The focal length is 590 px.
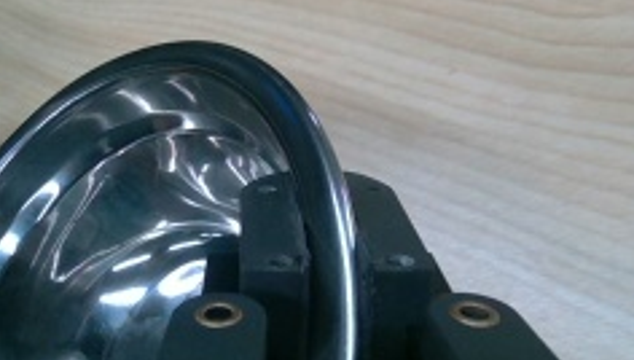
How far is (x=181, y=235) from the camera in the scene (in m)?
0.161

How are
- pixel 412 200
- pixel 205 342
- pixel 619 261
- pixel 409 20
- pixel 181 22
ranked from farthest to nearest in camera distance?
pixel 181 22 > pixel 409 20 > pixel 412 200 > pixel 619 261 > pixel 205 342

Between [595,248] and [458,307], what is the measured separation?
7.5cm

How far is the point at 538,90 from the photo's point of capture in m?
0.161

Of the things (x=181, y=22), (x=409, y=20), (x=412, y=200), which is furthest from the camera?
(x=181, y=22)

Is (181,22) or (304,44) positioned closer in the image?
(304,44)

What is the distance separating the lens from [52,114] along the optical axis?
0.163 m

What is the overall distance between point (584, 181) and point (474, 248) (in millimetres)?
30

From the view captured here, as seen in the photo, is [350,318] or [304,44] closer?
[350,318]

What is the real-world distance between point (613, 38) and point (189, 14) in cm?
14.9

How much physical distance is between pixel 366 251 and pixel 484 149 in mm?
85

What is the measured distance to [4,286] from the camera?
0.532 ft

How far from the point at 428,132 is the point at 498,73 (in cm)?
2.6

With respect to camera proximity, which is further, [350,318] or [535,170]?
[535,170]

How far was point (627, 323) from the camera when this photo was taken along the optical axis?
0.126 metres

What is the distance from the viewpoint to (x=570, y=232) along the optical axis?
0.139 meters

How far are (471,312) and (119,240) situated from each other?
4.67 inches

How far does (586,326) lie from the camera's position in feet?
0.420

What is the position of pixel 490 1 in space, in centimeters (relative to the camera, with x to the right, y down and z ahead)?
(5.2, -5.4, 18.2)

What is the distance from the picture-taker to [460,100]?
0.549 feet

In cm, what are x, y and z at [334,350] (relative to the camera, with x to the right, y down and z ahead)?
(0.2, 2.2, 7.5)

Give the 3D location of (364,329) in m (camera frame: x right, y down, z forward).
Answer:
(0.006, 0.020, 0.078)

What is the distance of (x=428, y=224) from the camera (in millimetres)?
152
